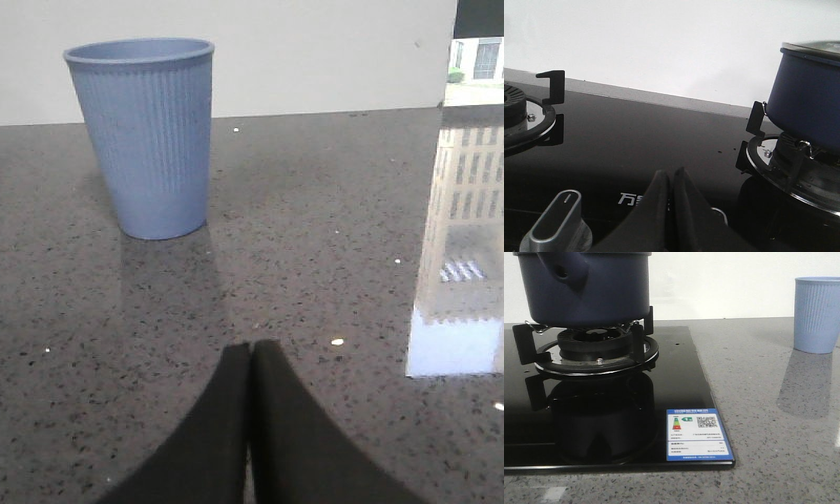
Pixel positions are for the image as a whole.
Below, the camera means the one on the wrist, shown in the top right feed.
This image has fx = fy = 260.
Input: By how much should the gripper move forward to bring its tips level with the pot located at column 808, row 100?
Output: 0.145 m.
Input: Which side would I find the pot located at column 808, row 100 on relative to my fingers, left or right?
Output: Right.
